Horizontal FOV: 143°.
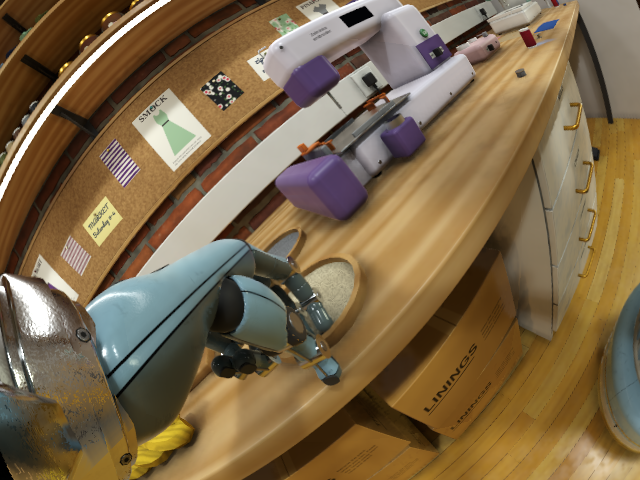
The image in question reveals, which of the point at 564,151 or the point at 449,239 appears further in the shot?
the point at 564,151

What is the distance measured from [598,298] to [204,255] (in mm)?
1091

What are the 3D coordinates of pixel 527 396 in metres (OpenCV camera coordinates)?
(0.640, 0.483, 0.502)

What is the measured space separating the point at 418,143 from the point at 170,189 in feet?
1.978

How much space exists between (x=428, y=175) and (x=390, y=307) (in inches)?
7.22

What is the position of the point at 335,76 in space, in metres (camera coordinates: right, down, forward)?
(0.027, -0.280, 0.379)

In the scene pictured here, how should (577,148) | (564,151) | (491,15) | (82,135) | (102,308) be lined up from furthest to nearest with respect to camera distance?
(491,15) → (82,135) → (577,148) → (564,151) → (102,308)

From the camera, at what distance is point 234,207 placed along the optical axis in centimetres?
64.9

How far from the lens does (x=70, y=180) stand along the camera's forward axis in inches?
18.72

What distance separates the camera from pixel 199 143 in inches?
23.80

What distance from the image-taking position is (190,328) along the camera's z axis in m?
0.065

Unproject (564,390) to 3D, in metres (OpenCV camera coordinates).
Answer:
(0.728, 0.448, 0.417)

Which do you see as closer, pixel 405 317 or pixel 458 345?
pixel 405 317

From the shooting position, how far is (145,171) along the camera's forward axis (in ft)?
1.856

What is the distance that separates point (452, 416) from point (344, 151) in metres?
0.667

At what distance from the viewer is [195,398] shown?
0.876 ft

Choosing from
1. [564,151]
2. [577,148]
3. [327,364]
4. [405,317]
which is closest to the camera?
[327,364]

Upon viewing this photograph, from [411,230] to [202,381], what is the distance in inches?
12.80

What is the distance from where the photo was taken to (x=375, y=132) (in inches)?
14.29

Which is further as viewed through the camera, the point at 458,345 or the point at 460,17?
the point at 460,17

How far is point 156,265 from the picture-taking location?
600mm

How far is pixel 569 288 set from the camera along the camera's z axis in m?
0.474

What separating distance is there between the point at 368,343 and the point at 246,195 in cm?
56.5
